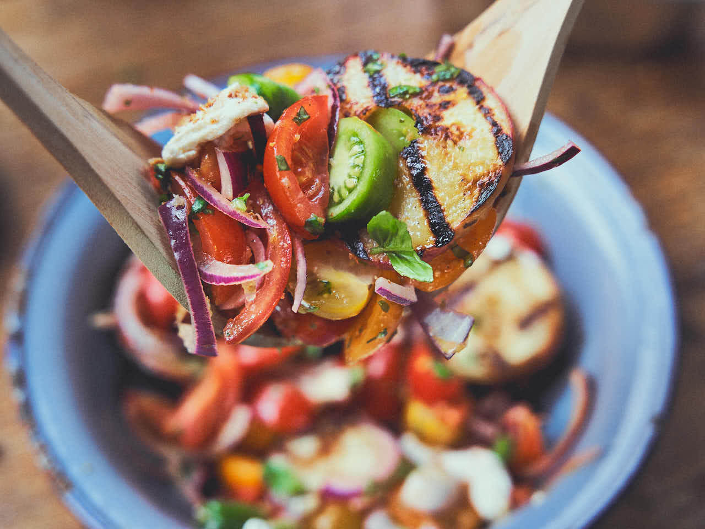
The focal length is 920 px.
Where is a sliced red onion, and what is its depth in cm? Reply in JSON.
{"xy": [188, 273], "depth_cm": 27.6}
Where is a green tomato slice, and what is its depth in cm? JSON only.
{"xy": [360, 172], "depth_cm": 27.6}
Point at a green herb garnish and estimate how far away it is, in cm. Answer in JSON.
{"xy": [397, 247], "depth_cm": 27.6}
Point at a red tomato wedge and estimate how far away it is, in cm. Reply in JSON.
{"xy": [272, 278], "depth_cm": 27.8}
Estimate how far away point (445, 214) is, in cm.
28.3
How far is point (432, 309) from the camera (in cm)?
31.6
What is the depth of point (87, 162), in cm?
26.5
